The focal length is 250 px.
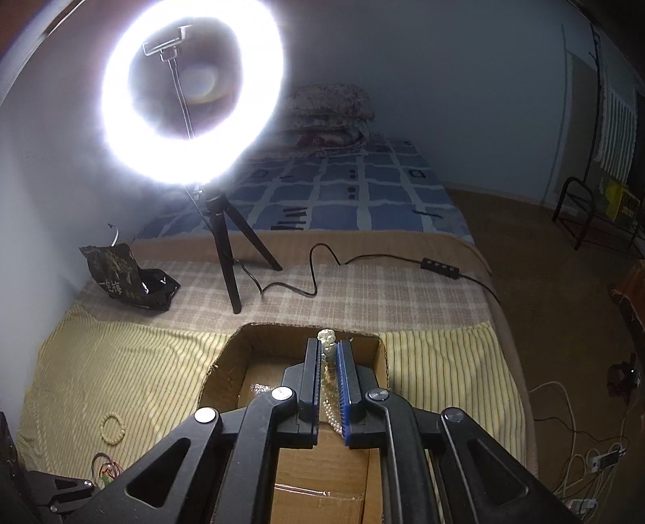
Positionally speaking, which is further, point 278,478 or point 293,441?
point 278,478

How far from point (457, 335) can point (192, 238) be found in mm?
594

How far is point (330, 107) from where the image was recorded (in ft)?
2.539

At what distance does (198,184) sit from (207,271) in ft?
0.659

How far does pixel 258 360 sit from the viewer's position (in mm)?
295

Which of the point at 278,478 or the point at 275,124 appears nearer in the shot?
the point at 278,478

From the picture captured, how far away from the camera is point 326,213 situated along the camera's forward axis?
0.597m

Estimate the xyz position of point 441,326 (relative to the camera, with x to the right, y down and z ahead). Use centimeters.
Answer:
(16.4, 6.5, 31.6)

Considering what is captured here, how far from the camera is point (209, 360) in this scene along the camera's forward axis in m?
0.303

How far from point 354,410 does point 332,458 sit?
0.632ft

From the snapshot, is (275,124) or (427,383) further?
(275,124)

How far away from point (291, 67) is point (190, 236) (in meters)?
1.199

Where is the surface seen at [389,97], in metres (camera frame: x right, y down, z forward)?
(0.370, -1.042, 1.100)

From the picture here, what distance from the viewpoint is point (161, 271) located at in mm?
369

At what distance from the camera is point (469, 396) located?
0.766ft

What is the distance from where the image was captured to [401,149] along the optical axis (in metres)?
1.038

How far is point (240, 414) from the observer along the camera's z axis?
0.233ft
